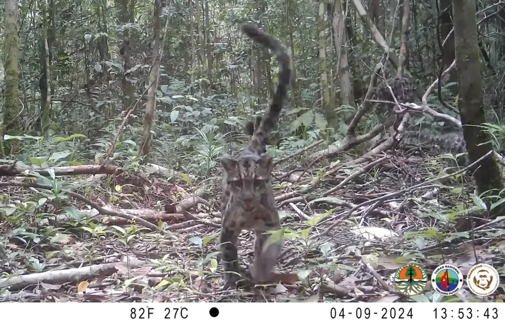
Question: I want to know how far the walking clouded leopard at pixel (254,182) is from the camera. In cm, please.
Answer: 311.7

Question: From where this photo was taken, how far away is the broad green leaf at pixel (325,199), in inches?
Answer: 138.3

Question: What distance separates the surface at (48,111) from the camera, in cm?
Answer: 398.9

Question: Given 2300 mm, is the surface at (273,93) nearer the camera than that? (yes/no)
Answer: no

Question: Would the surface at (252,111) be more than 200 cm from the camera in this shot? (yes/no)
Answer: yes

